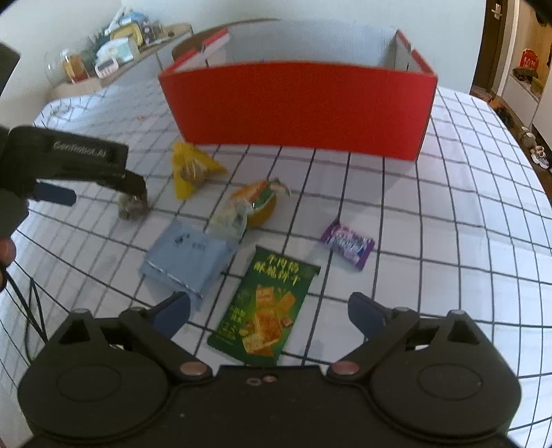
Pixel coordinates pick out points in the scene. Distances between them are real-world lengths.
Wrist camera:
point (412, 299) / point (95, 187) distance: 40.1 cm
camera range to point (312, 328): 17.3 cm
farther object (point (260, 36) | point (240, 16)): Point (240, 16)
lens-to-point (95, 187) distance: 30.3 cm
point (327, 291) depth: 18.7 cm
